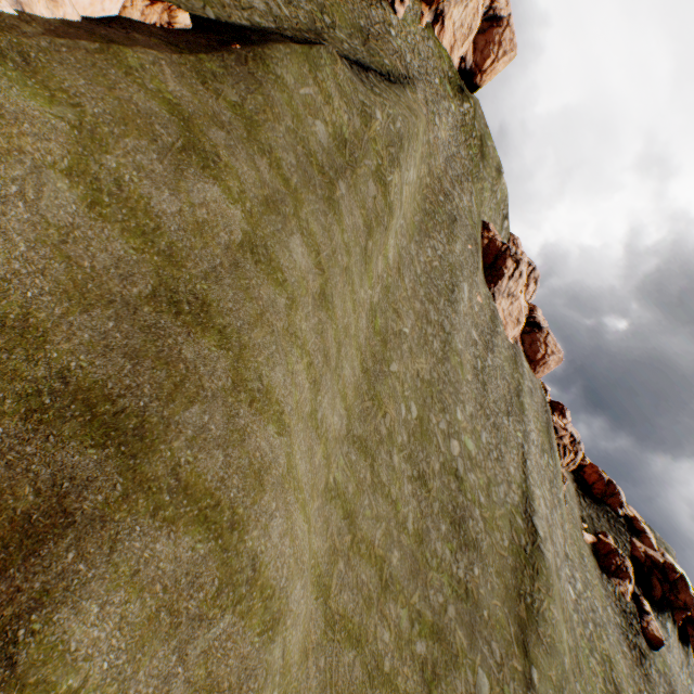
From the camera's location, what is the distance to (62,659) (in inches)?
218

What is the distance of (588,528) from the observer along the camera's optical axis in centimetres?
5141

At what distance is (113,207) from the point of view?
27.3ft

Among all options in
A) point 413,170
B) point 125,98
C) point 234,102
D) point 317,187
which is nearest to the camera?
point 125,98

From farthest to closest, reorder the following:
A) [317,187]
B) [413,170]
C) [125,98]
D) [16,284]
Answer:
[413,170] > [317,187] > [125,98] > [16,284]

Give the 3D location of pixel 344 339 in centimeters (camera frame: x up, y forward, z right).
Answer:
(34, 1672, -13)

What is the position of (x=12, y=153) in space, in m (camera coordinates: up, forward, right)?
(3.85, 6.91, -6.66)

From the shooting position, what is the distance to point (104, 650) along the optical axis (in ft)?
19.6

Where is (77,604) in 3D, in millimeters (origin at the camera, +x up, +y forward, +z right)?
(-4378, 5898, -4581)

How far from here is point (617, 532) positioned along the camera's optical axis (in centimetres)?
5394

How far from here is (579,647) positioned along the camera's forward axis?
31.2m

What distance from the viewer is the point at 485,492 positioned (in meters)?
27.6

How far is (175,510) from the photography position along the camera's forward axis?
7.43 m

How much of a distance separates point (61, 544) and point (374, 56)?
4060 centimetres

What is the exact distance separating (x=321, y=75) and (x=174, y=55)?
8.42m

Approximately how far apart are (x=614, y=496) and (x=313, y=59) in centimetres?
7327

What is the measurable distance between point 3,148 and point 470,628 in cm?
2758

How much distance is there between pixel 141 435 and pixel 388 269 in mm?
19027

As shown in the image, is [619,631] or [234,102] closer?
[234,102]

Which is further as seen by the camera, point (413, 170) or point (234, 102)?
point (413, 170)

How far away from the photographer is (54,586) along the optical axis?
19.1ft

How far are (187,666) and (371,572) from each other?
10.3m

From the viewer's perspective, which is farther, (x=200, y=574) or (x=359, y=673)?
(x=359, y=673)
